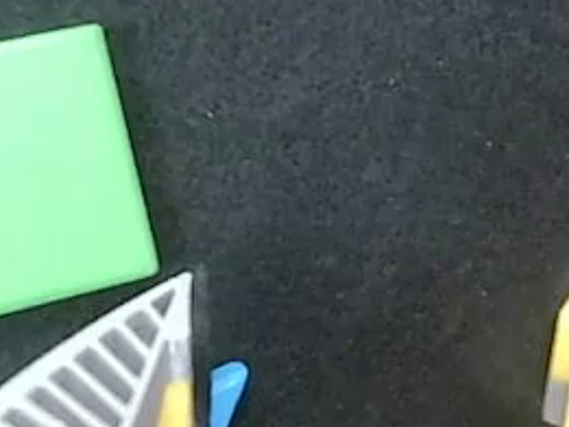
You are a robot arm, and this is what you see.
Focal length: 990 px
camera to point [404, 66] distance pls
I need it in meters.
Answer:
0.148
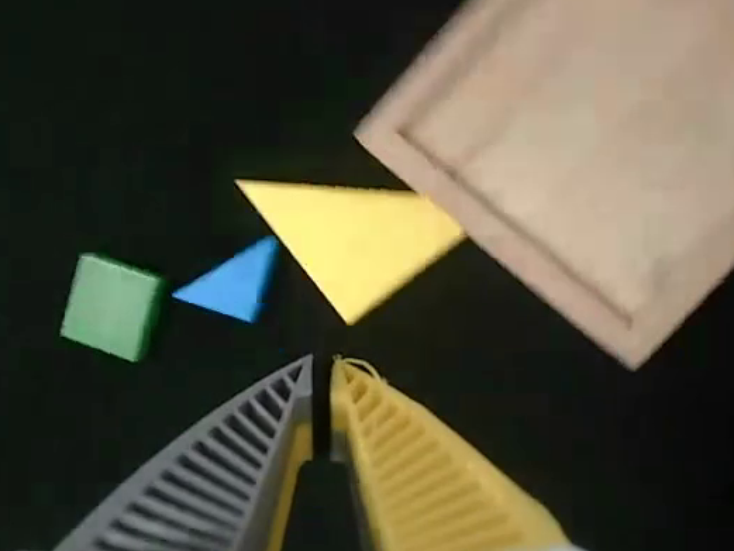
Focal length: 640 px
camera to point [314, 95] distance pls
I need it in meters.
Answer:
0.239
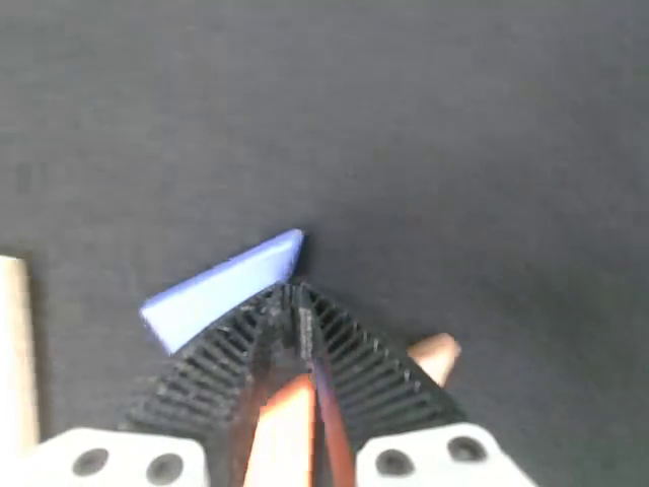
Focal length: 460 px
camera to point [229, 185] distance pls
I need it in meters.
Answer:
0.120
